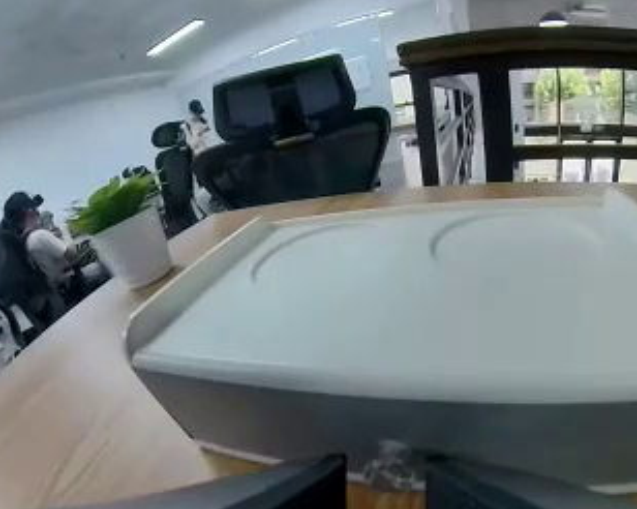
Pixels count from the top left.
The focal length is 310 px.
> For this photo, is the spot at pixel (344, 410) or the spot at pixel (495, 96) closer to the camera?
spot at pixel (344, 410)
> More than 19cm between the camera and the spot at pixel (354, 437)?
no
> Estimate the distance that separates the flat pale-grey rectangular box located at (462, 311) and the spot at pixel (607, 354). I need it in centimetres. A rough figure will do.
5
